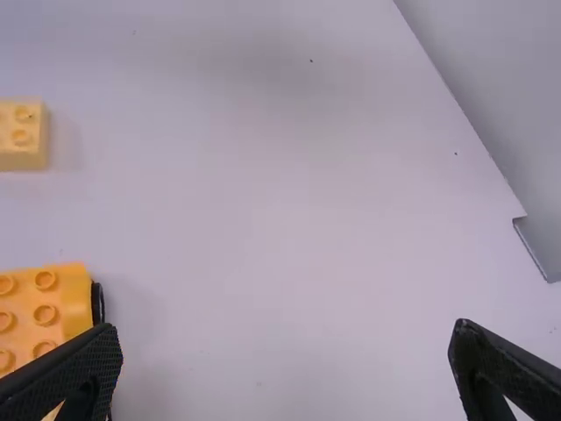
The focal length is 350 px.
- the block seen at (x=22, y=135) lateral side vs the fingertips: left
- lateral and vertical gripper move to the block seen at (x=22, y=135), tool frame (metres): 0.14 to the left, 0.03 up
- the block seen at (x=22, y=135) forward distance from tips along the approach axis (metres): 0.12
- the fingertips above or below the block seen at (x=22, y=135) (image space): below
